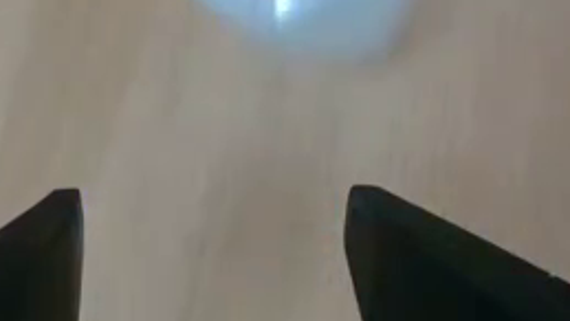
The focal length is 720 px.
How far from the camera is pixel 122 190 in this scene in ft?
0.557

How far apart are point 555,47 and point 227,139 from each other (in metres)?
0.069

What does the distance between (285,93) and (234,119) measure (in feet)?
0.043

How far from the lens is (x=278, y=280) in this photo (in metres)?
0.164

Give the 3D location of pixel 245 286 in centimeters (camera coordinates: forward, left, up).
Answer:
(16.5, 1.0, -2.8)

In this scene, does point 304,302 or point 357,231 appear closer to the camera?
point 357,231

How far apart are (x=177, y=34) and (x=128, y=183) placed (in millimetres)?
38

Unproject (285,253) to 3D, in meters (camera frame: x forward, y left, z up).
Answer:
(0.163, 0.001, -0.021)

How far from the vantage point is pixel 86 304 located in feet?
0.564

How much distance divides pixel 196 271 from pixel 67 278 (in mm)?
79

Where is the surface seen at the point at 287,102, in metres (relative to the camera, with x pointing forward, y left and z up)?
(0.161, 0.000, 0.013)

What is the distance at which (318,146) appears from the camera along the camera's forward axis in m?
0.160

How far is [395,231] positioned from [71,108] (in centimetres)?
10.4

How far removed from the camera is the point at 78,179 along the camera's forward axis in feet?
0.564

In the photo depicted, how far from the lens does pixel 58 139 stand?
0.172 meters

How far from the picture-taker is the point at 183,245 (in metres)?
0.167

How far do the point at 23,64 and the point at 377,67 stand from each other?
87 millimetres

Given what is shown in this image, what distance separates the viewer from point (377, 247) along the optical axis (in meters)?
0.099

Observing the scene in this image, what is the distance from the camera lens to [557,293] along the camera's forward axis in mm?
78
